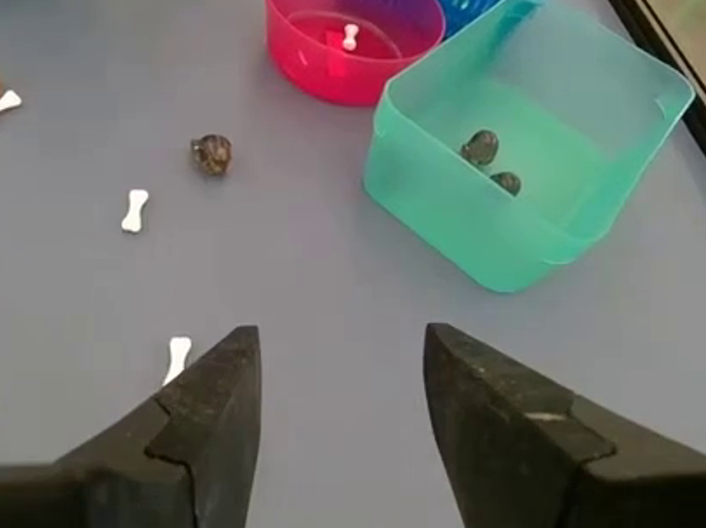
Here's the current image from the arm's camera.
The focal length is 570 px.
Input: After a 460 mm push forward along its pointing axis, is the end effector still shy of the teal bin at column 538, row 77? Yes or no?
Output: no
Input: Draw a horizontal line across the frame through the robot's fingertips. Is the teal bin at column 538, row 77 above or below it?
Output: above
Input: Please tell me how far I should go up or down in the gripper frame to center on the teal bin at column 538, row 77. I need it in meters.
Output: up: 0.040 m
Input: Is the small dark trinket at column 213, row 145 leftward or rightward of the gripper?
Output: left
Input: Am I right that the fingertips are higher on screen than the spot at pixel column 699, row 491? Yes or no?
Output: yes
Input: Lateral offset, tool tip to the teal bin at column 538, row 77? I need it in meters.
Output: right: 0.166 m
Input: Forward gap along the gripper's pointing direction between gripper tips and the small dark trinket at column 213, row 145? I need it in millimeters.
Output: 215 mm
